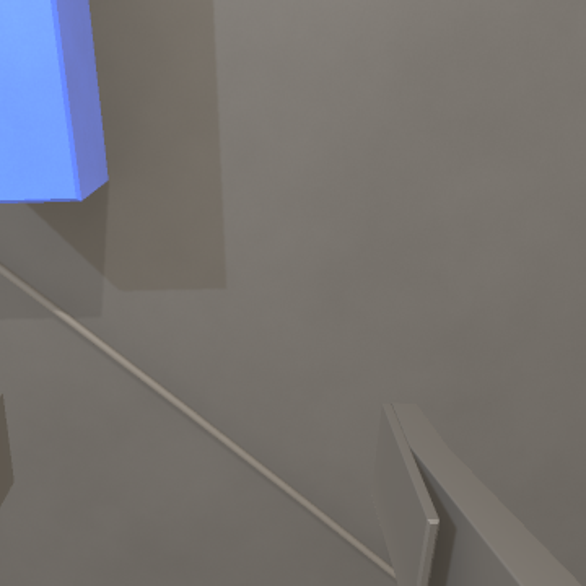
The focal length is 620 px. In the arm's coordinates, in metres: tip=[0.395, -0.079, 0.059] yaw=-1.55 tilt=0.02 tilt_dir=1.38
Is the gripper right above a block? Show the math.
Block: pixel (17, 98)
Going straight down, the gripper lands at: (220, 282)
Offset right in the picture ≈ -0.059 m
Offset up in the picture ≈ 0.067 m
Picture right, in the arm's axes = (cos(yaw), sin(yaw)) = (cos(-1.55), sin(-1.55)) = (0.021, -1.000)
Picture up, in the arm's axes = (-sin(yaw), cos(yaw)) = (1.000, 0.021)
Move = offset right × picture right + offset up × picture up = -0.059 × (0.021, -1.000) + 0.067 × (1.000, 0.021) = (0.066, 0.060) m
Goal = tip + move = (0.395, -0.079) + (0.066, 0.060) = (0.461, -0.019) m
Length of the move = √(0.066² + 0.060²) = 0.089 m
Lined up (within 0.02 m)? 0.089 ≥ 0.02, so no
